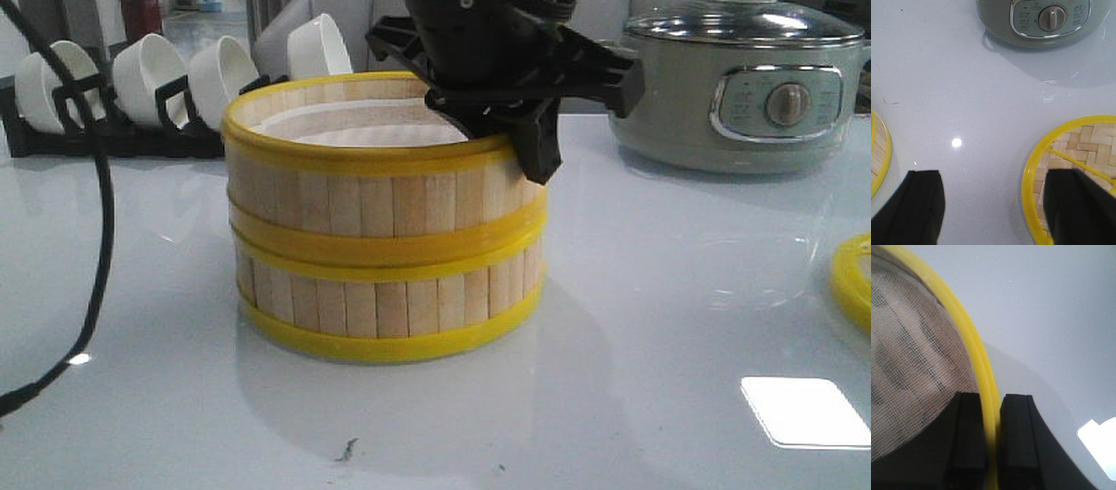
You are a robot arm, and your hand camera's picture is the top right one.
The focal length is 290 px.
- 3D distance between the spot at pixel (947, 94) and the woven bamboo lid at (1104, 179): 27.5 centimeters
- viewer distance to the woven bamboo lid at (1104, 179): 33.8 centimeters
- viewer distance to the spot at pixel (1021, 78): 48.5 centimeters
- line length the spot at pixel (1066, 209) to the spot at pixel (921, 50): 51.9 centimeters
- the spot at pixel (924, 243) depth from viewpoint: 7.8 centimeters
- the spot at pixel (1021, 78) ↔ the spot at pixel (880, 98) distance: 24.7 centimeters
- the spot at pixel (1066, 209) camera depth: 8.7 centimeters
